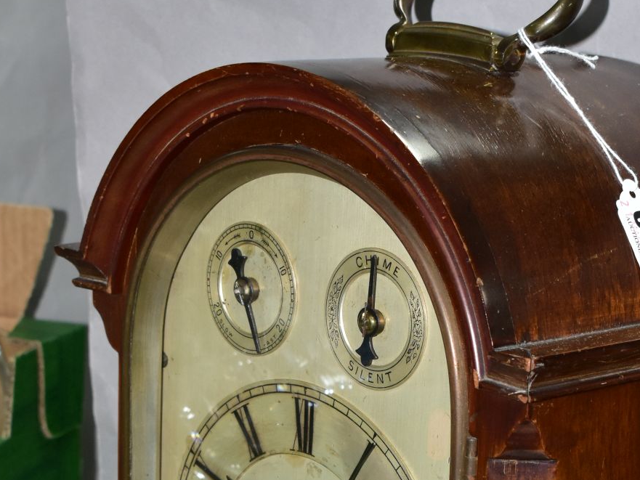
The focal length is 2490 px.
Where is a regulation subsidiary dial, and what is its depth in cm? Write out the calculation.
Position in the image: (250, 288)
Endpoints: (241, 223), (262, 354)
Span in the image = √((262 - 241)² + (354 - 223)²) = 133 px
Real span ≈ 4.8 cm
Distance = focal length × real span / span in the image = 2490 × 4.8 / 133 = 89.9 cm
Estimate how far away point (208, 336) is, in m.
0.934
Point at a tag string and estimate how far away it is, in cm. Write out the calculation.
Position in the image: (574, 102)
Endpoints: (522, 28), (636, 185)
Span in the image = √((636 - 522)² + (185 - 28)²) = 194 px
Real span ≈ 6.7 cm
Distance = focal length × real span / span in the image = 2490 × 6.7 / 194 = 86.0 cm
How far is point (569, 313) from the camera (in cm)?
82.1
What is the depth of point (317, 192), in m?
0.874
